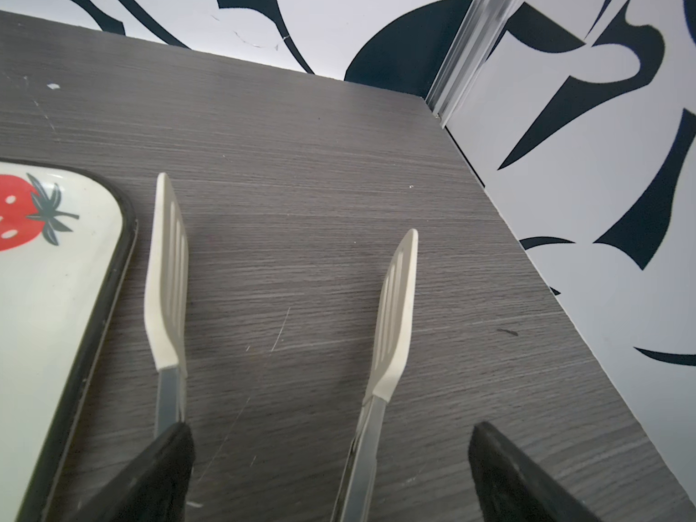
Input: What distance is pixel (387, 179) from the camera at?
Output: Approx. 296 millimeters.
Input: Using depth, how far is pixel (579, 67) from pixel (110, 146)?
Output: Approx. 418 millimeters.
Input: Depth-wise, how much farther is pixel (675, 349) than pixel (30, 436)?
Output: Approx. 135 millimeters.
